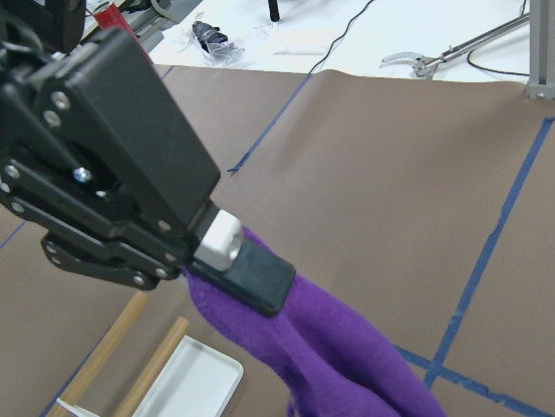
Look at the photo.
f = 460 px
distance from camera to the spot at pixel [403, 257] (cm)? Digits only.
53.1
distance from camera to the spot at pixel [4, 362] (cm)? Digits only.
67.7
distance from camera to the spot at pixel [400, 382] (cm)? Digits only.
23.6
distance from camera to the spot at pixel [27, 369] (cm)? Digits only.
65.0
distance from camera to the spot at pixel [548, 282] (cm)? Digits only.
45.3
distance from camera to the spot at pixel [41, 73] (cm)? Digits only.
16.4
